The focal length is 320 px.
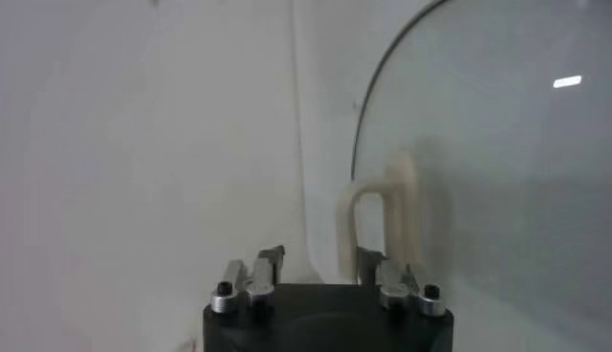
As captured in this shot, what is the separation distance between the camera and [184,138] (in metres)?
0.556

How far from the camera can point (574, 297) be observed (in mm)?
137

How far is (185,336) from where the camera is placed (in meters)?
0.595

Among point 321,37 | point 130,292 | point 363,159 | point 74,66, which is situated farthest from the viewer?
point 130,292

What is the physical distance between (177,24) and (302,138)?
0.288 meters

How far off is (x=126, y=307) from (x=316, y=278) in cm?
35.7

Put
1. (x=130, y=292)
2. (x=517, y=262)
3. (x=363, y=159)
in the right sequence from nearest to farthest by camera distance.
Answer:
(x=517, y=262) → (x=363, y=159) → (x=130, y=292)

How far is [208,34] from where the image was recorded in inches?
21.43

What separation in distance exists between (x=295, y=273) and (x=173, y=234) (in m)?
0.240

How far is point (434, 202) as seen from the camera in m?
0.233

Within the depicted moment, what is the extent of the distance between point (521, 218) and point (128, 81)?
1.916ft

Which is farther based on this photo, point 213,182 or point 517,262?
point 213,182

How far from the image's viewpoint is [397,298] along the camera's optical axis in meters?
0.153

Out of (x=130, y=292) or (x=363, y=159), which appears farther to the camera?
(x=130, y=292)

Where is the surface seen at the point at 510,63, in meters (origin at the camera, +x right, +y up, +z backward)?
(0.101, 0.056, -0.155)

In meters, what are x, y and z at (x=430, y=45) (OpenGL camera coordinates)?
(0.083, 0.088, -0.209)

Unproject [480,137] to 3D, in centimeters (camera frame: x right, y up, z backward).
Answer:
(9.8, 2.3, -17.8)

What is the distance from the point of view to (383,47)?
26.6 cm

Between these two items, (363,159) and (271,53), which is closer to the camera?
(363,159)

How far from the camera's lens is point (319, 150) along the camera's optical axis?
0.472 meters

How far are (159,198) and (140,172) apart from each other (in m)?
0.055

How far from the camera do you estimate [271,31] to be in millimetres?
564

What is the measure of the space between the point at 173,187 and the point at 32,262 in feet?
0.871
